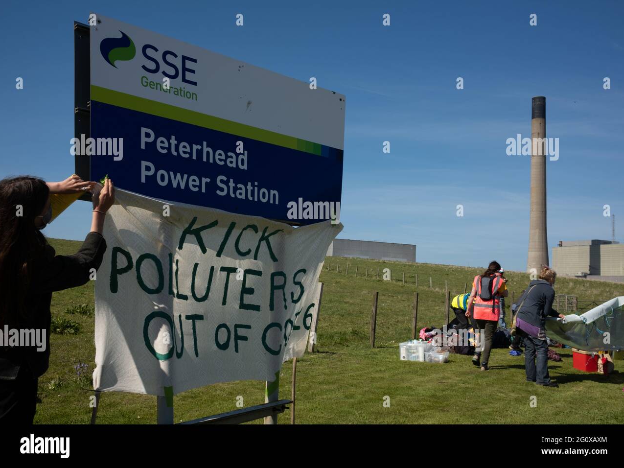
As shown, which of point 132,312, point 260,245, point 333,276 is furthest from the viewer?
point 333,276

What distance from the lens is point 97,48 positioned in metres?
3.71

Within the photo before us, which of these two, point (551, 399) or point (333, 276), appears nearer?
point (551, 399)

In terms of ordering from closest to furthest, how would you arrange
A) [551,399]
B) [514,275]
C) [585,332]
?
[551,399], [585,332], [514,275]

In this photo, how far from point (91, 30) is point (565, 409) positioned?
24.6ft

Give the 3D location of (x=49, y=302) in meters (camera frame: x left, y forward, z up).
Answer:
(1.38, 2.87, -0.36)

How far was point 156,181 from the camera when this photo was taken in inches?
160

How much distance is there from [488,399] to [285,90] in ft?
18.8

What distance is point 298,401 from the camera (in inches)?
309

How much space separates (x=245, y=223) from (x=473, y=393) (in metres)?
5.63

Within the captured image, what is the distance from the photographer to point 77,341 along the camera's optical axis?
12.8 meters

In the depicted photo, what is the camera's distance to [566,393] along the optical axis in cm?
885

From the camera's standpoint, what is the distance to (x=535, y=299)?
9.57 meters

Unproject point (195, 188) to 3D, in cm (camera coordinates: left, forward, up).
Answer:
(93, 433, 36)

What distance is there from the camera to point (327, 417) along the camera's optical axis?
699 cm

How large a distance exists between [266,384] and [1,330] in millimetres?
2785

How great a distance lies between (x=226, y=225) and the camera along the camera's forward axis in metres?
4.51

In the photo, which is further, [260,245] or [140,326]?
[260,245]

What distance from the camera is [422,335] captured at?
13.4 meters

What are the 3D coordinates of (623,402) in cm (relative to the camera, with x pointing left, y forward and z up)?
(-472, 824, -256)

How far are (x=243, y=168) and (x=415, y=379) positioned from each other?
641cm

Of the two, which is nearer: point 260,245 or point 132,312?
point 132,312

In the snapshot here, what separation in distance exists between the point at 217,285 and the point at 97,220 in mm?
1325
